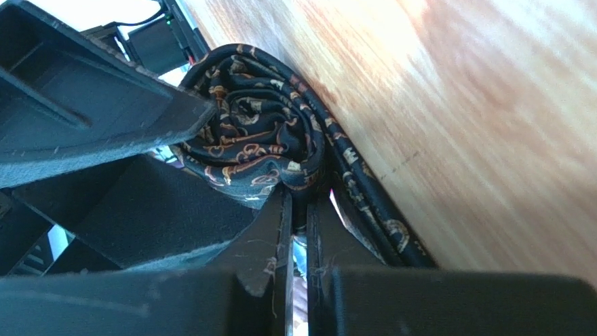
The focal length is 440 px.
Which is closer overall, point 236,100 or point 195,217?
point 236,100

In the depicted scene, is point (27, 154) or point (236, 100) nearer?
point (27, 154)

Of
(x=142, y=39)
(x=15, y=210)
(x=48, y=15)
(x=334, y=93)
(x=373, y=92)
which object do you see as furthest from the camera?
(x=142, y=39)

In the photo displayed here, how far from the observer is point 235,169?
0.463 feet

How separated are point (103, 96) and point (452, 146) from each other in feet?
0.341

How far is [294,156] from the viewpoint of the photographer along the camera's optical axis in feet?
0.454

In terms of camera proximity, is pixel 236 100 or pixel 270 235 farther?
pixel 236 100

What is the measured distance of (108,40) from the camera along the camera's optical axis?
514 mm

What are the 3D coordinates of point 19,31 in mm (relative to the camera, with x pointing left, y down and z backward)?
(93, -45, -143)

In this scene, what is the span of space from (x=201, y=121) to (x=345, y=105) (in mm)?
41

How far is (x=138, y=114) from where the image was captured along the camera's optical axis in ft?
0.408

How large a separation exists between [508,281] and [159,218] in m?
0.179

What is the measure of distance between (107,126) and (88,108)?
11 mm

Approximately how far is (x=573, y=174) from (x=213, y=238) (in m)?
0.154

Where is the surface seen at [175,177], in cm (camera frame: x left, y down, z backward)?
(5.7, 0.4, -20.5)

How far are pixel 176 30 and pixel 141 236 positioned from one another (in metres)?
0.383

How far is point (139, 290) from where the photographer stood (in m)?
0.034

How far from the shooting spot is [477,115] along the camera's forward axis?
6.1cm

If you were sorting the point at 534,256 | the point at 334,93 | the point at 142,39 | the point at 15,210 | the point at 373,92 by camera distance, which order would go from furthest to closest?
the point at 142,39
the point at 15,210
the point at 334,93
the point at 373,92
the point at 534,256

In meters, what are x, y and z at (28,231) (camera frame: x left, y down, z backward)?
(0.119, 0.028, -0.193)

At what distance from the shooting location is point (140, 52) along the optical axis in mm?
511

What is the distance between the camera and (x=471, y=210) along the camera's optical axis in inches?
3.06

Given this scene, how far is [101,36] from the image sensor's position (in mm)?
512
